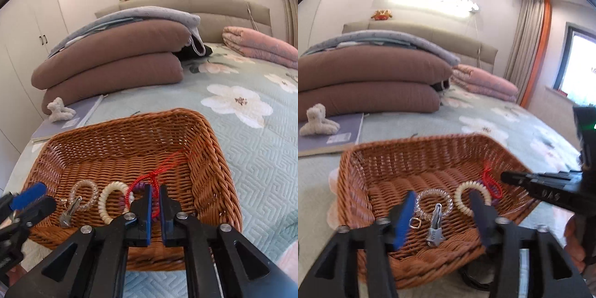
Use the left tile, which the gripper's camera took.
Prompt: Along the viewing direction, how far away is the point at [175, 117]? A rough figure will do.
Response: approximately 19 cm

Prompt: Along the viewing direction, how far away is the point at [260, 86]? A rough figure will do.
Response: approximately 33 cm

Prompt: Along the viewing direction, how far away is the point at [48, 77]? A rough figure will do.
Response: approximately 39 cm

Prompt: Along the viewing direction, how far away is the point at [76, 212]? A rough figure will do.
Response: approximately 17 cm

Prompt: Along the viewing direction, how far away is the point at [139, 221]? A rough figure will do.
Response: approximately 7 cm

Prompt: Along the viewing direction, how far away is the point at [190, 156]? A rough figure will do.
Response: approximately 19 cm

